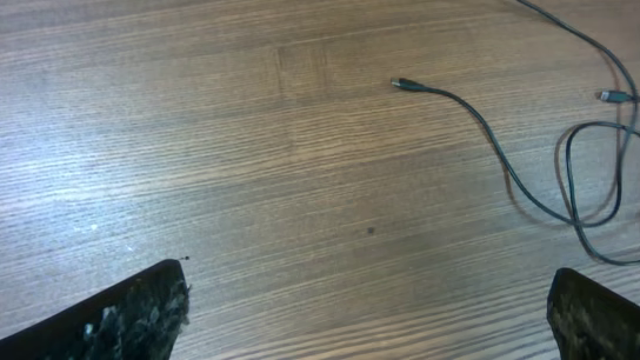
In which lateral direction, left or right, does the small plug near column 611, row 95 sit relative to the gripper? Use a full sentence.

Relative to my fingers, the small plug near column 611, row 95 is on my right.

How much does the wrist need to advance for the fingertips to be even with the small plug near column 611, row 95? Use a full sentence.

In the gripper's forward direction, the gap from the tips to the small plug near column 611, row 95 measures 27.6 cm.

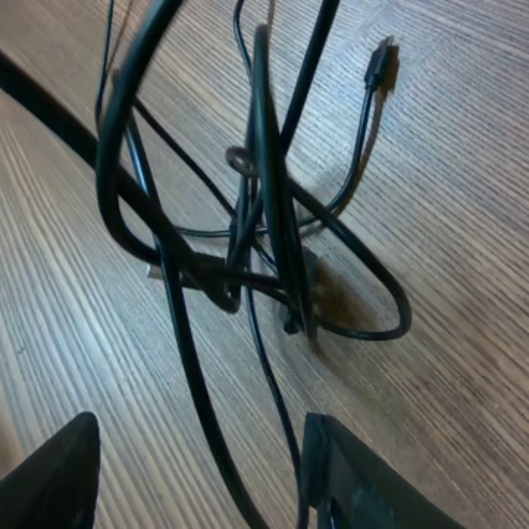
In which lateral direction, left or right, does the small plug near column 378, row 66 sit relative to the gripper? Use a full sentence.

Relative to my fingers, the small plug near column 378, row 66 is on my right.

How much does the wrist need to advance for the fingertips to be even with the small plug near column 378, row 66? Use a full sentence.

In the gripper's forward direction, the gap from the tips to the small plug near column 378, row 66 measures 17.2 cm.

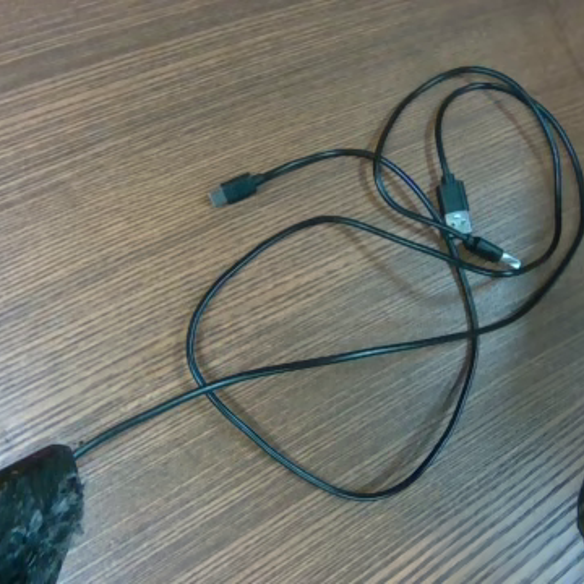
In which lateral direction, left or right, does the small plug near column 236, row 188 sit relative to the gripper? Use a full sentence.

Relative to my fingers, the small plug near column 236, row 188 is on my left.

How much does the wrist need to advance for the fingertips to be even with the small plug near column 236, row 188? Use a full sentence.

In the gripper's forward direction, the gap from the tips to the small plug near column 236, row 188 measures 18.2 cm.

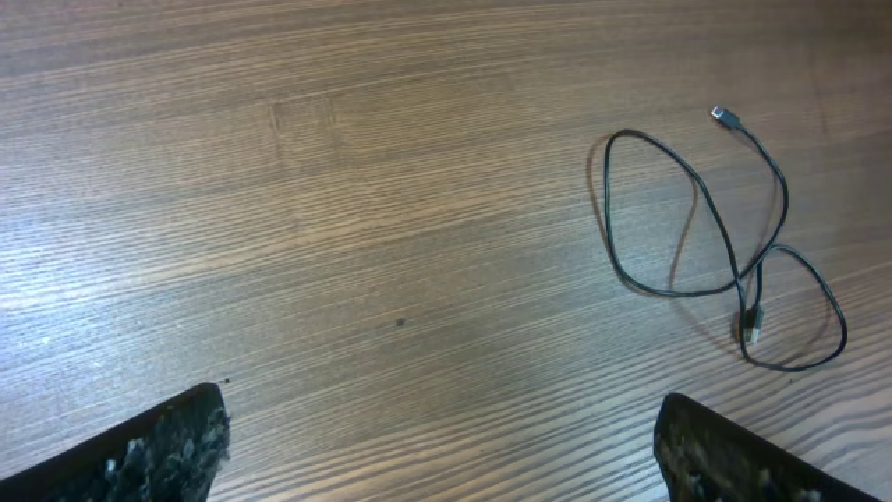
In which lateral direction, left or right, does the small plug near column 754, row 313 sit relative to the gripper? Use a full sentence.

Relative to my fingers, the small plug near column 754, row 313 is on my right.

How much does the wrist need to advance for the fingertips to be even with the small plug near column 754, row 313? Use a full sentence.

In the gripper's forward direction, the gap from the tips to the small plug near column 754, row 313 measures 23.8 cm.

